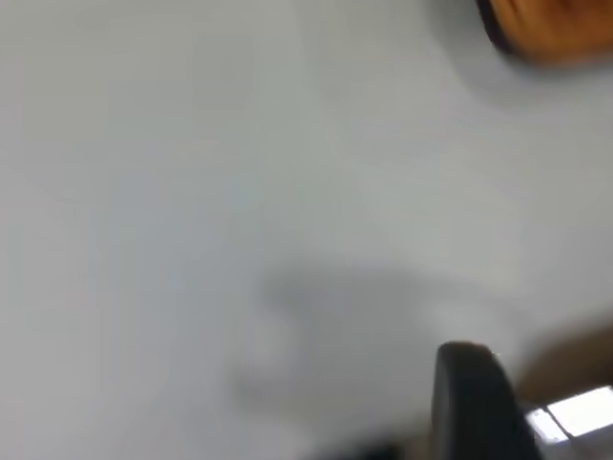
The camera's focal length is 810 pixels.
1. depth of the spot at pixel (260, 398)
Report lengths in centimetres.
55.3 centimetres
2. Based on this photo, what's the distance between the spot at pixel (260, 398) and the spot at pixel (159, 419) (centimetres)?
7.1 centimetres
3. Please tell me the depth of the spot at pixel (283, 376) as seen from the camera. Report lengths in centimetres.
55.2 centimetres
4. Checking: how far is the spot at pixel (4, 396) from my camera right now (centimetres)?
56.8 centimetres
5. Does the spot at pixel (567, 206) lie beyond 27 centimetres of the camera?
yes
6. Tell me if the spot at pixel (159, 419) is nearer to the camera than 26 centimetres.
no
